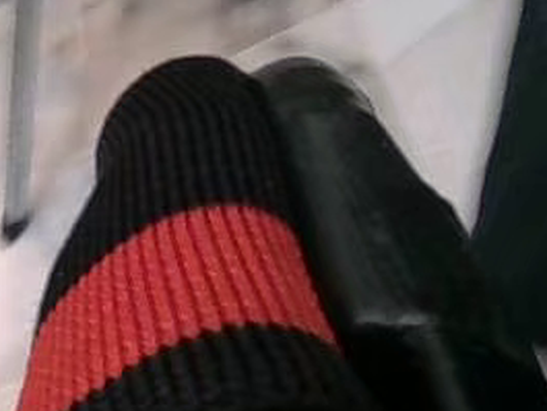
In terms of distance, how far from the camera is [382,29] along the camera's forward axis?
980 millimetres

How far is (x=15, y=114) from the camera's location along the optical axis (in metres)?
0.875

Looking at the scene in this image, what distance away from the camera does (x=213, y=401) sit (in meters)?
0.072

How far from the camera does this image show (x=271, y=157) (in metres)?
0.072

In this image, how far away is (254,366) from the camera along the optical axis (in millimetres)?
75

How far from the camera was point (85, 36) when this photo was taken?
43.24 inches

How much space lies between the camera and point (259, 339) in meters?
0.076

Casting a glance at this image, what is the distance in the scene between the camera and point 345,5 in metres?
1.014
